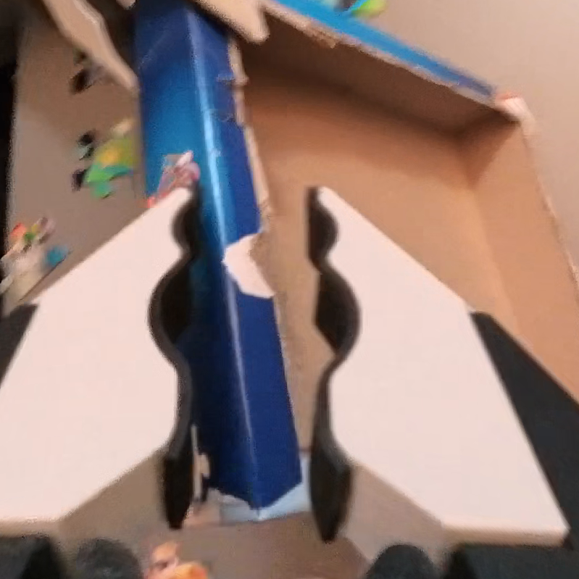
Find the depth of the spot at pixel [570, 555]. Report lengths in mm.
about 65 millimetres

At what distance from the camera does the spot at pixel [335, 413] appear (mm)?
about 78 millimetres

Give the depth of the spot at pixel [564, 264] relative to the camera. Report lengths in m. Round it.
about 0.26 metres

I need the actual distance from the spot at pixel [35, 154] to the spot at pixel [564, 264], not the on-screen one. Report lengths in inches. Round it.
about 16 inches

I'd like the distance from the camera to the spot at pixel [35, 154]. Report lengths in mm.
about 478 millimetres

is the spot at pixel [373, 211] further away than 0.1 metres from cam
yes

